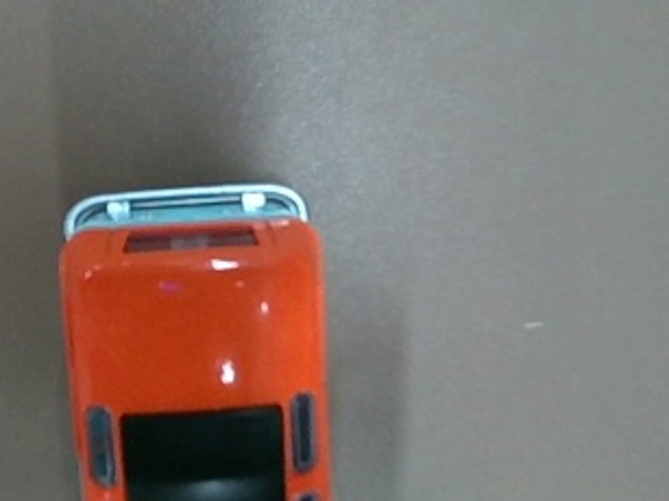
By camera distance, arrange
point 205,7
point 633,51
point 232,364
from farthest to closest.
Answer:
point 633,51
point 205,7
point 232,364

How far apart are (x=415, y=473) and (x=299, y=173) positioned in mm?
79

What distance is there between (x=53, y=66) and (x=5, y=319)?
0.06 meters

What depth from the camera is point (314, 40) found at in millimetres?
188

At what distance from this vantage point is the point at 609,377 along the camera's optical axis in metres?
0.21

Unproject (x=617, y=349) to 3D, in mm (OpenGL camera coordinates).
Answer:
(68, -24, -214)

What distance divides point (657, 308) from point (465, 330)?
0.05 m

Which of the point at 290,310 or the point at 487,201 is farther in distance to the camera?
the point at 487,201

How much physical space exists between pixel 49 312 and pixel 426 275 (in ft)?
0.29

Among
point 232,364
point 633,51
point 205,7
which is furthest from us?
point 633,51

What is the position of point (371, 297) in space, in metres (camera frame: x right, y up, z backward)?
(0.008, -0.011, -0.200)

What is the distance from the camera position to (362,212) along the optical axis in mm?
196

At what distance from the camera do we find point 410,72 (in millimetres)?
193

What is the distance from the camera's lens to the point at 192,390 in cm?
14.3

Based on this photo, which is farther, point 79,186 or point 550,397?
point 550,397

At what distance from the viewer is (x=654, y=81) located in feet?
0.67

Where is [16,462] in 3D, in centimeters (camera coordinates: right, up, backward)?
(-7.5, -5.0, -19.0)

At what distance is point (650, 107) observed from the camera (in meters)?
0.20

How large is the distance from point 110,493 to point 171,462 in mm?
12

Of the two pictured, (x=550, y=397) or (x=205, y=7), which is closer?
(x=205, y=7)

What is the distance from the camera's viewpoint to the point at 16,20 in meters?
0.17

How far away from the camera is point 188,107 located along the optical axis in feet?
0.61
